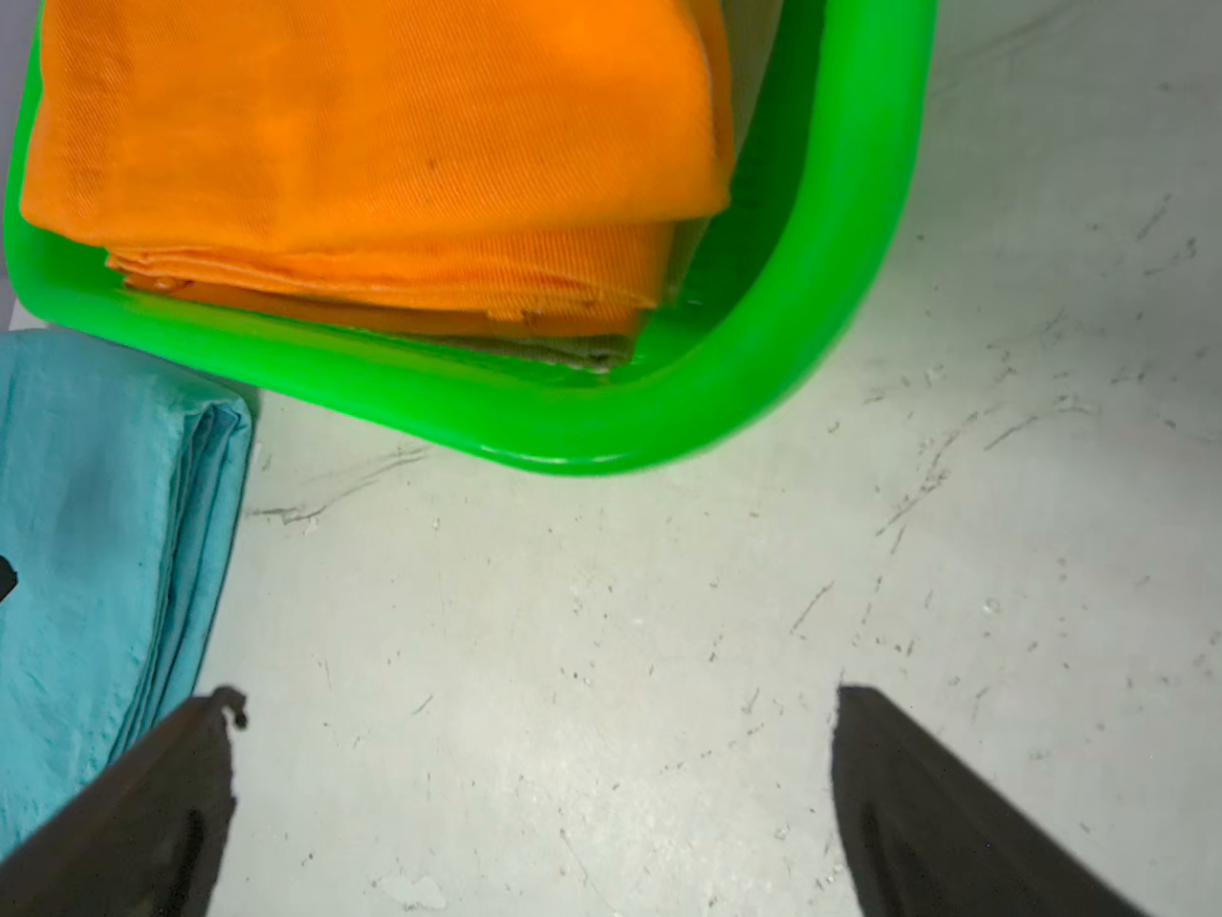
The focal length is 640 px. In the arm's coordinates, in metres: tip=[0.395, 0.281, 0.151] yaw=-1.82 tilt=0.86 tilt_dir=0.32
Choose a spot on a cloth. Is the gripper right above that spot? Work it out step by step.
Cloth: pixel (103, 450)
Going straight down, the gripper lands at: (748, 628)
Gap right in the picture ≈ -0.346 m
Gap up in the picture ≈ 0.068 m
Picture right, in the arm's axes = (cos(yaw), sin(yaw)) = (cos(-1.82), sin(-1.82)) = (-0.247, -0.969)
Picture up, in the arm's axes = (-sin(yaw), cos(yaw)) = (0.969, -0.247)
Move = gap right × picture right + gap up × picture up = -0.346 × (-0.247, -0.969) + 0.068 × (0.969, -0.247) = (0.151, 0.318) m
Target = tip + move = (0.395, 0.281) + (0.151, 0.318) = (0.546, 0.599) m
Distance to move = √(0.151² + 0.318²) = 0.352 m
Lined up (within 0.02 m)? 0.352 ≥ 0.02, so no
